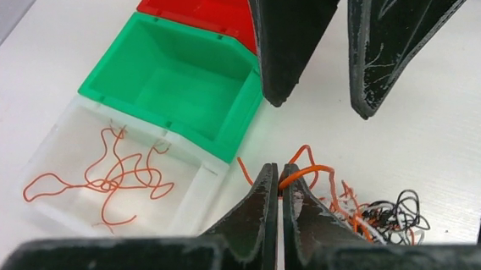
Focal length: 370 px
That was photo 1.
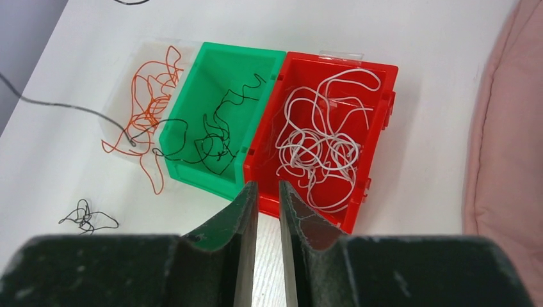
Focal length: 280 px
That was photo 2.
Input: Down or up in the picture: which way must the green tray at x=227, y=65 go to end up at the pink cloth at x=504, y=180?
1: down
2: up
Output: 1
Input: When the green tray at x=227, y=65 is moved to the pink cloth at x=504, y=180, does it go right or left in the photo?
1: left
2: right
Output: 2
